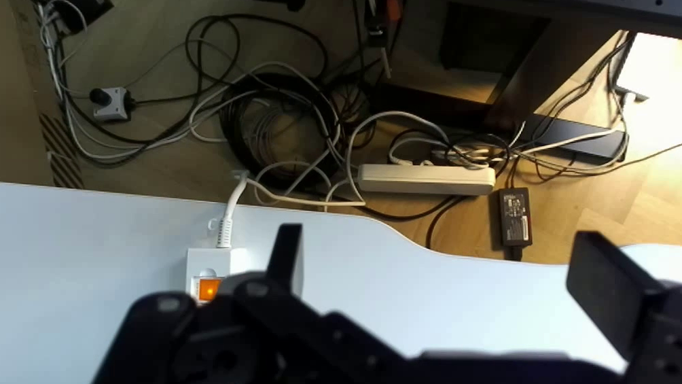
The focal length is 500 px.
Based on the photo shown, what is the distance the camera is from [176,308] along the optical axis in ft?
0.348

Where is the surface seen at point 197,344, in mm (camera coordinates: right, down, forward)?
(-31, 33, 107)

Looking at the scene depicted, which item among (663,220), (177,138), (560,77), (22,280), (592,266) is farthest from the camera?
(177,138)

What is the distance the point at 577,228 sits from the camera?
1.181 metres

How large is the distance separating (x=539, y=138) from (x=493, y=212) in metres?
0.206

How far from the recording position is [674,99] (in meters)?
1.183

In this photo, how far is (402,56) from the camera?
126.2 centimetres

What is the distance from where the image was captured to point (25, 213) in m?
0.547

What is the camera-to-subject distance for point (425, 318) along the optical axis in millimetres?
484

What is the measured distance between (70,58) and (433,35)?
0.993 metres

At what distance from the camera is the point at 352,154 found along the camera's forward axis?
1251 millimetres

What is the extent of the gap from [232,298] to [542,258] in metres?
1.194

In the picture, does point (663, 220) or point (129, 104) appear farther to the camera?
point (129, 104)

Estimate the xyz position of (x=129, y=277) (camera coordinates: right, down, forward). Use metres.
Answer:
(-0.222, 0.090, 0.526)

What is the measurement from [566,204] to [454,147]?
30.1cm

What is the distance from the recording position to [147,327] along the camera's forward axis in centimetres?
10.0

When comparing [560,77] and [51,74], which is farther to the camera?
[51,74]

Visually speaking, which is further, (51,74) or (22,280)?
(51,74)

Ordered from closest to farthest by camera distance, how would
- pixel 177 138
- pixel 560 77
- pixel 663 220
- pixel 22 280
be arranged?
1. pixel 22 280
2. pixel 560 77
3. pixel 663 220
4. pixel 177 138

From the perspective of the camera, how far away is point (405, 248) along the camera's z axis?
493 mm

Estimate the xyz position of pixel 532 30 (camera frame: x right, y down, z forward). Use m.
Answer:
(0.279, -0.235, 0.722)

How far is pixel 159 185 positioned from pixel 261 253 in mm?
905

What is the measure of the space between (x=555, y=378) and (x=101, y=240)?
0.532 m
